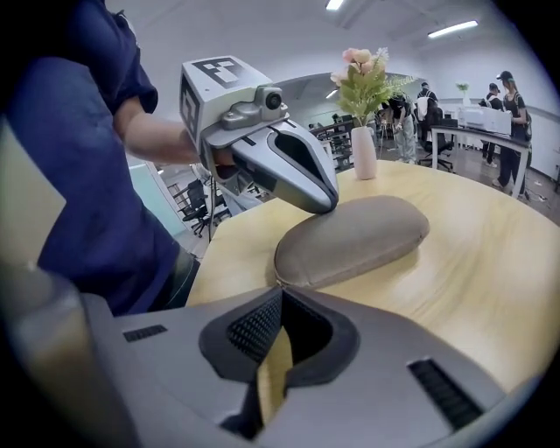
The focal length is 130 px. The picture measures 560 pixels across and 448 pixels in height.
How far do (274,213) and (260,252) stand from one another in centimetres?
13.5

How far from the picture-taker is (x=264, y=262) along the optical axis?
0.19m

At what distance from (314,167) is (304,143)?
0.103 ft

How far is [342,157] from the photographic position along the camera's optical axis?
275.9 cm

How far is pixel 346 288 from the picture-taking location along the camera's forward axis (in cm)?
11.2

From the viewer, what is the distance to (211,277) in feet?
0.65

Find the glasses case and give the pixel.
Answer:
[350,241]

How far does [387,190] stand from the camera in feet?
0.74

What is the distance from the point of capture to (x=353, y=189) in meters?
0.28

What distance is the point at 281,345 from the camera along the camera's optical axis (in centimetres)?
10.6

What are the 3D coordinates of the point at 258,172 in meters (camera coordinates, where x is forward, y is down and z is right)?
(0.110, -0.043, -0.021)

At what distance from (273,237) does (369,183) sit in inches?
10.17

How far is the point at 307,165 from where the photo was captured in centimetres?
13.0

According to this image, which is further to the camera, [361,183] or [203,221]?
[203,221]

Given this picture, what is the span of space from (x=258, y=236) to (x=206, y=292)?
135 millimetres

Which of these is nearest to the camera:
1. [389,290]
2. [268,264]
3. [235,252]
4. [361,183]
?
[389,290]

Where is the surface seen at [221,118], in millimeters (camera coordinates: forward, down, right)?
(98, -96, -57)
